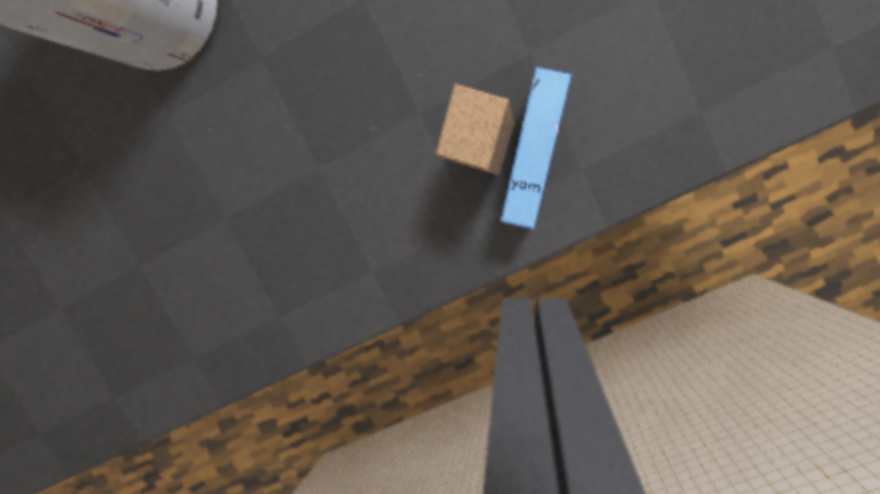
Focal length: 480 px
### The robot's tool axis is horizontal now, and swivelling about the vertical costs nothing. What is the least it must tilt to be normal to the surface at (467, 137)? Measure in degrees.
90

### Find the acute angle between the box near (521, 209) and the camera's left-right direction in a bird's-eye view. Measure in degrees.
78

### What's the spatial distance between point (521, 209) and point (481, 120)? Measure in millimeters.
43

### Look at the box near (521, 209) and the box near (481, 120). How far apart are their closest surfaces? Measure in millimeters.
6

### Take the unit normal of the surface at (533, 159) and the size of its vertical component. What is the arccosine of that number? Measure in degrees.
0

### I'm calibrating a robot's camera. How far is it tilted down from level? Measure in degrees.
77

